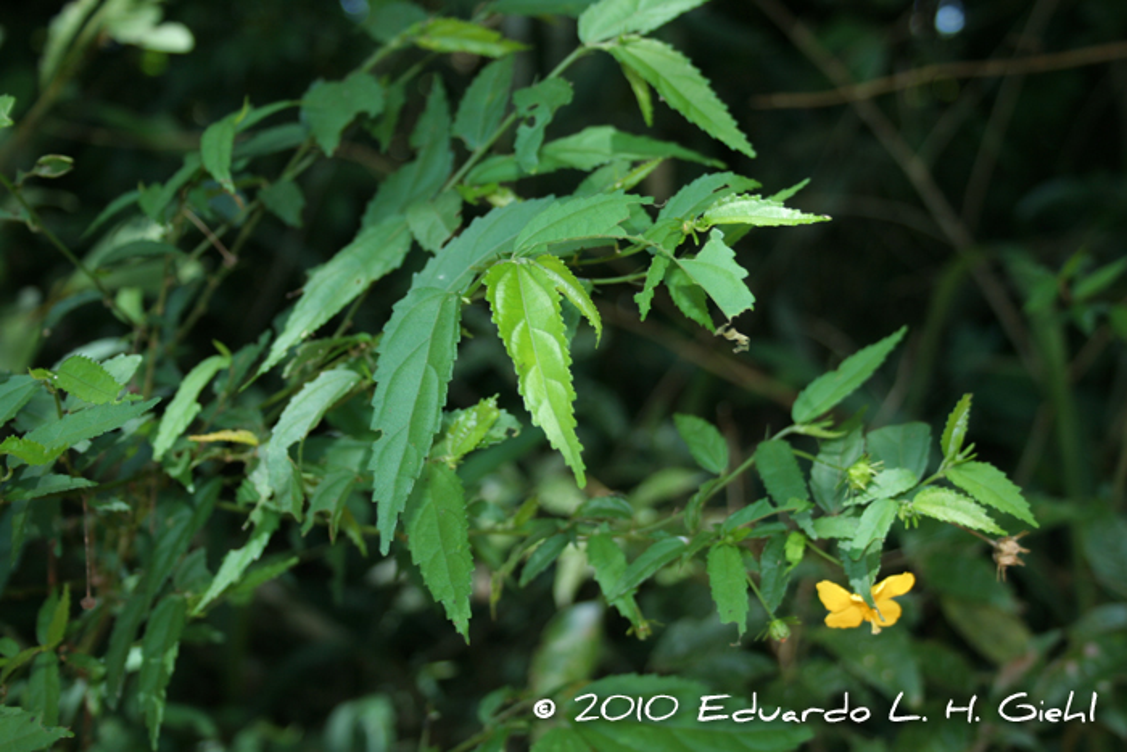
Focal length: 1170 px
The yellow flower lies at roughly 12.1in from the camera.
Seen from the camera, the drooping leaf at pixel (538, 351) lies at a depth of 10.4in.
A string stretched from point (76, 427) to the small green leaflet at pixel (411, 395) would measure 3.4in.
From the look of it, point (140, 479) is 13.8in from the camera.
Comparing how far point (425, 224) and point (551, 279) are from the camera, the farther is point (425, 224).
The depth of point (76, 427) is 11.4in.
From where the picture was taken, the small green leaflet at pixel (411, 395) is about 10.7in away.
The distance from the drooping leaf at pixel (538, 351) to the yellow flower at pixel (857, 606) is 4.5in.
